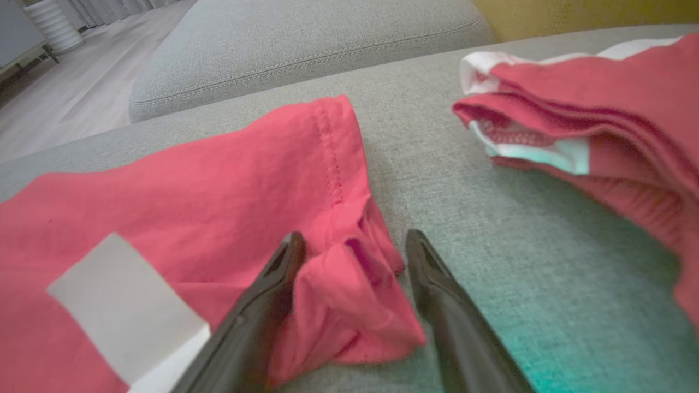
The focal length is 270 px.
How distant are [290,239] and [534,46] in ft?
0.817

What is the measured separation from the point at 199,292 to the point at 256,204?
0.037m

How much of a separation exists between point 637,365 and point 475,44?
411 mm

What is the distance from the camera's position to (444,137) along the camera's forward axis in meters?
0.132

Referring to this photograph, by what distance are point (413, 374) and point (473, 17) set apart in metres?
0.452

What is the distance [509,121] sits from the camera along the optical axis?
90 mm

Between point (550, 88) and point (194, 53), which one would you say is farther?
point (194, 53)

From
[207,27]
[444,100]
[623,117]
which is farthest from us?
[207,27]

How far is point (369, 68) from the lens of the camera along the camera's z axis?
0.743ft

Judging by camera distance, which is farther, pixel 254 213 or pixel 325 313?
pixel 254 213

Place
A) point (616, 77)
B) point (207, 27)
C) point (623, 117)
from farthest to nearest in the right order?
point (207, 27) > point (616, 77) > point (623, 117)

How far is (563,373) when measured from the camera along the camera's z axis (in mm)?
68

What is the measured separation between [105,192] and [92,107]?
1.691 metres

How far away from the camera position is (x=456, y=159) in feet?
0.396

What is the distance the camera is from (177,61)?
0.367 m

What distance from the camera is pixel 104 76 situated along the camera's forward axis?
1.508 m

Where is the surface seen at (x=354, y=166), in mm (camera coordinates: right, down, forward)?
(2, -21, 109)

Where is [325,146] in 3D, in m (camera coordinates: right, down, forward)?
(-0.010, -0.030, 0.111)

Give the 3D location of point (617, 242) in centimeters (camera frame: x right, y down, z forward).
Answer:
(8.9, 0.8, 8.7)

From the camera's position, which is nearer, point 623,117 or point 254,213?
point 623,117

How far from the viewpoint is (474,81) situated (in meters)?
0.103

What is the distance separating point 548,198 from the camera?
101 millimetres

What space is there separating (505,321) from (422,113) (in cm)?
11.5
